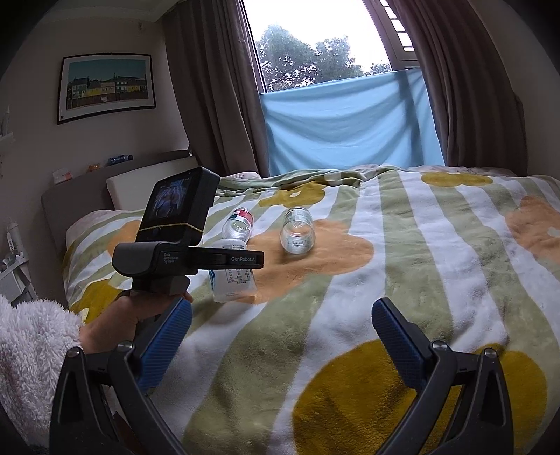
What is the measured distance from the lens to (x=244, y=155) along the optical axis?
120.5 cm

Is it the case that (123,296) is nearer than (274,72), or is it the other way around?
(123,296)

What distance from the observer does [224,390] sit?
146mm

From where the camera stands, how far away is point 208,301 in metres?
0.273

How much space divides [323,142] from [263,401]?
1.243 meters

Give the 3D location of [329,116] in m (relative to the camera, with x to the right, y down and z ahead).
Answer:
(0.275, -0.695, 1.064)

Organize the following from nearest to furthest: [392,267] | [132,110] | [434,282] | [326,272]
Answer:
[434,282]
[392,267]
[326,272]
[132,110]

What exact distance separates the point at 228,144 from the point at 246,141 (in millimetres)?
124

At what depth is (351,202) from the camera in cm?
53.6

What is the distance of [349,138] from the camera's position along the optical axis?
1.081 m

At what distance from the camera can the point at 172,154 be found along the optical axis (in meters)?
1.184

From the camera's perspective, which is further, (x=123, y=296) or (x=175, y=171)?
(x=175, y=171)

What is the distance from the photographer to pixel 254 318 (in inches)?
8.75

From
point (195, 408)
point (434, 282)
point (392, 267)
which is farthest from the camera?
point (392, 267)

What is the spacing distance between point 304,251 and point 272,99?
1.168 metres

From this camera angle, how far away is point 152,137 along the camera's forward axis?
3.655ft

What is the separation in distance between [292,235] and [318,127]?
3.298 feet

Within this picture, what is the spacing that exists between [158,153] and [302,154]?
0.930 meters

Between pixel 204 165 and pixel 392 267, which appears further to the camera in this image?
pixel 204 165

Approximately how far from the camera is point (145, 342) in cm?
6.8

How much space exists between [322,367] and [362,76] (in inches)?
54.21

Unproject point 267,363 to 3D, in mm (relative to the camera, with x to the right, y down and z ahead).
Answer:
(-12, 110, 166)

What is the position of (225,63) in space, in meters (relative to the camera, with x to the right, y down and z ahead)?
(-0.339, -1.069, 0.966)
